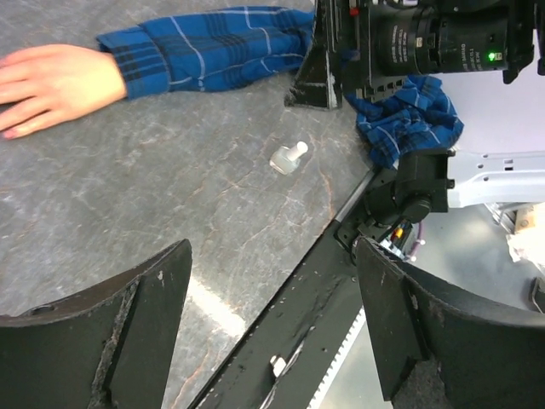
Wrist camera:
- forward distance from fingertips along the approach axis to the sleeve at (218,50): 0.36 m
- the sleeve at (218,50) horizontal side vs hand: left
